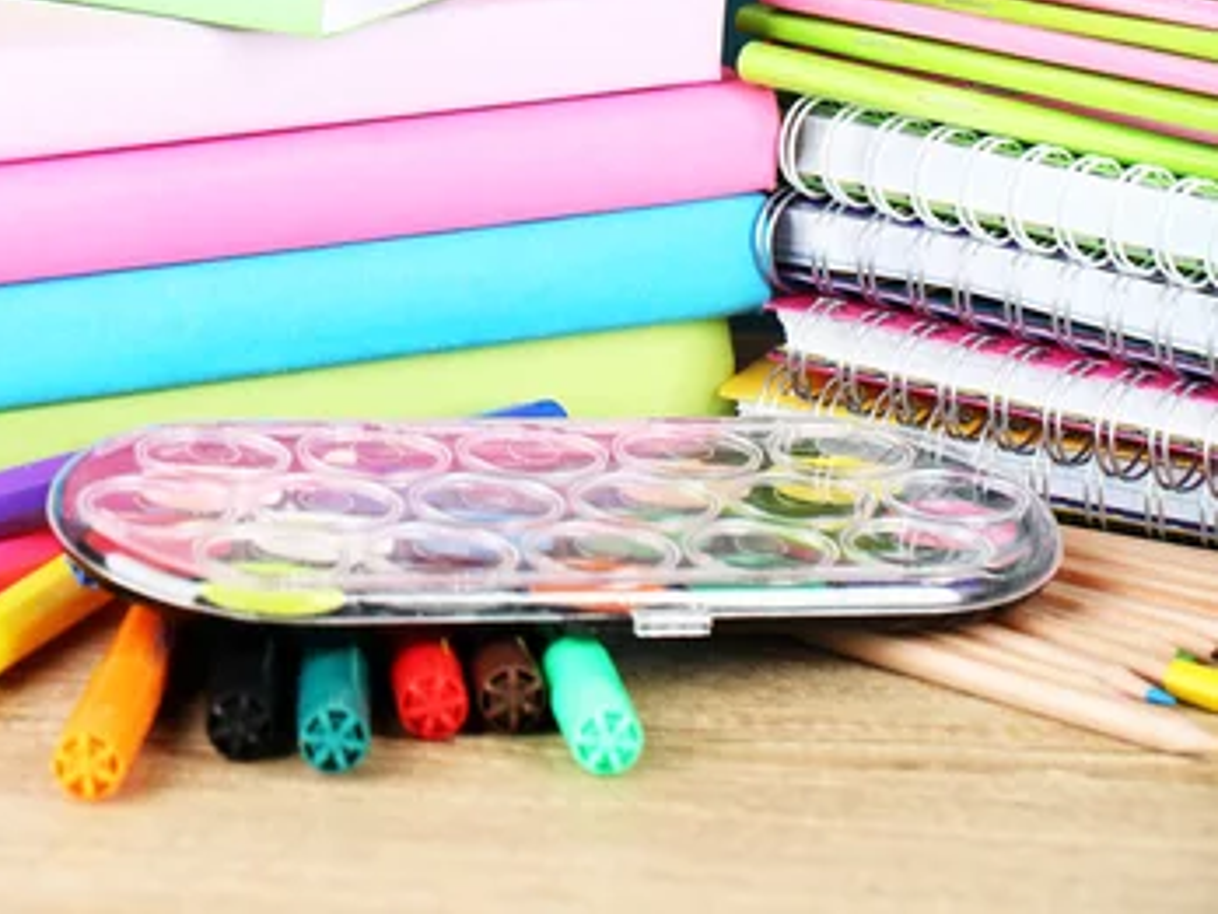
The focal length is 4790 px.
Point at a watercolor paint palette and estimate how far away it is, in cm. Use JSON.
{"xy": [547, 523], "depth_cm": 86.2}
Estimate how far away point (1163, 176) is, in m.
0.933
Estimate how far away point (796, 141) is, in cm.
98.2
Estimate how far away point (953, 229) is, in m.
0.961
